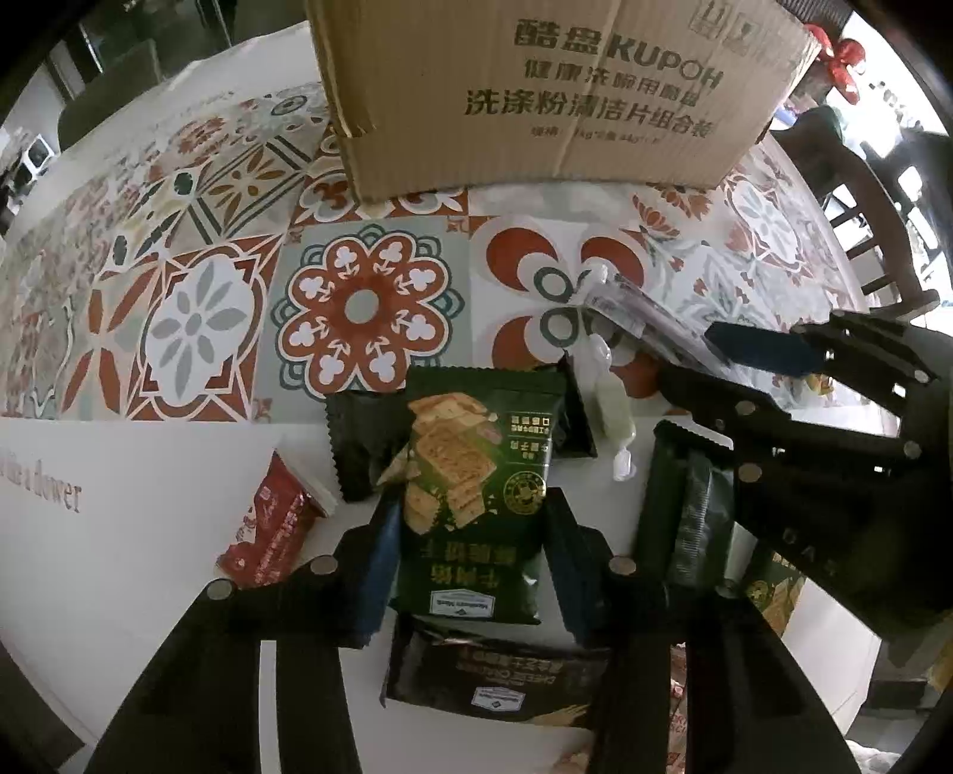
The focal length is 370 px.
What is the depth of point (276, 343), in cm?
13.6
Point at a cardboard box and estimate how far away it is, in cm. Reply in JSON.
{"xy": [445, 92], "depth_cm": 9.8}
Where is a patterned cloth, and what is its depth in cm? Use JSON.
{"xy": [216, 278], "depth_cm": 14.3}
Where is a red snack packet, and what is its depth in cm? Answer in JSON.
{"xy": [269, 539], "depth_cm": 10.1}
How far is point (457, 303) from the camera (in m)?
0.144
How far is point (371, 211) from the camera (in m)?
0.154
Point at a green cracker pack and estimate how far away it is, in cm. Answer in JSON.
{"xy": [481, 433], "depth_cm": 11.2}
